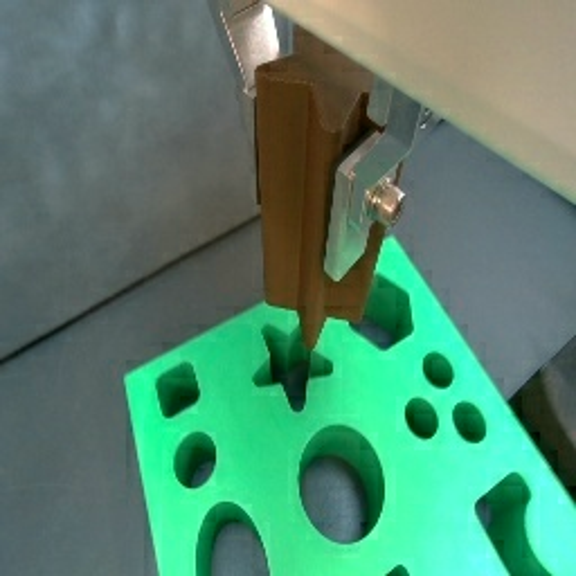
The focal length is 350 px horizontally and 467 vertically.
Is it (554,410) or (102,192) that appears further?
(102,192)

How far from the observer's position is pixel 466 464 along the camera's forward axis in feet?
0.715

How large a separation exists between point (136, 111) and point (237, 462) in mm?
247

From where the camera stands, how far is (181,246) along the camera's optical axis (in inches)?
13.81

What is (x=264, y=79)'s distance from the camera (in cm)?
11.5

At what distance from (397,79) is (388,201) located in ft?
0.108

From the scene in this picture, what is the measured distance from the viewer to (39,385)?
0.295 meters

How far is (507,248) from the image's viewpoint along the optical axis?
1.193ft

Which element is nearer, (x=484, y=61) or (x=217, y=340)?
(x=484, y=61)

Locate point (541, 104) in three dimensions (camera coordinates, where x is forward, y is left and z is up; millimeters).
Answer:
(64, -48, 26)

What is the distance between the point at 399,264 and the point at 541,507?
0.496ft

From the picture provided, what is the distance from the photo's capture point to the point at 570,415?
278mm

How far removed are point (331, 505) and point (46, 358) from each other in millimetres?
259

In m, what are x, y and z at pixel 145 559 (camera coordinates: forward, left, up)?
(0.238, 0.093, -0.137)

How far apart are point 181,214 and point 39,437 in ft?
0.605

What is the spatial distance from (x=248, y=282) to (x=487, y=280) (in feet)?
0.771

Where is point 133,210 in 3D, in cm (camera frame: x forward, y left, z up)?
(32.8, 13.7, 5.6)

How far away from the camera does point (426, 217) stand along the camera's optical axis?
0.384m

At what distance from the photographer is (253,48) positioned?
12.7 cm

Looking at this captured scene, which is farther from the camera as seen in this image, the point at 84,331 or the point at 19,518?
the point at 84,331

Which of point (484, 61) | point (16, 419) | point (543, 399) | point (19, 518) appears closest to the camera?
point (484, 61)

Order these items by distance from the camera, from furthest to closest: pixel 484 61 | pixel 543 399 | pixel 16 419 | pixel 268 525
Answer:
pixel 16 419
pixel 543 399
pixel 268 525
pixel 484 61

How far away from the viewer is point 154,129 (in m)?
0.325
